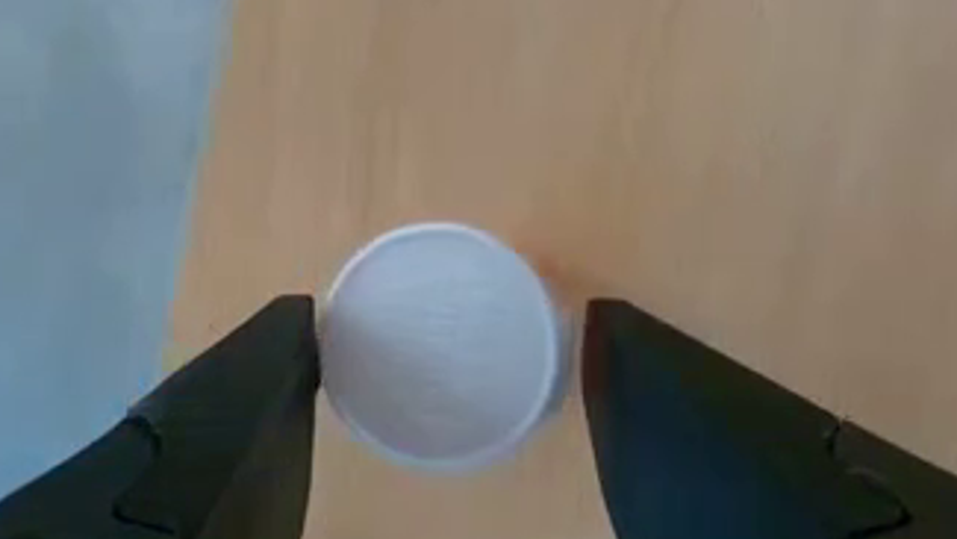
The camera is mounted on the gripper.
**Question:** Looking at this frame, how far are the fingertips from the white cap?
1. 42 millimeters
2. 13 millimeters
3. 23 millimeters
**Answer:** 2

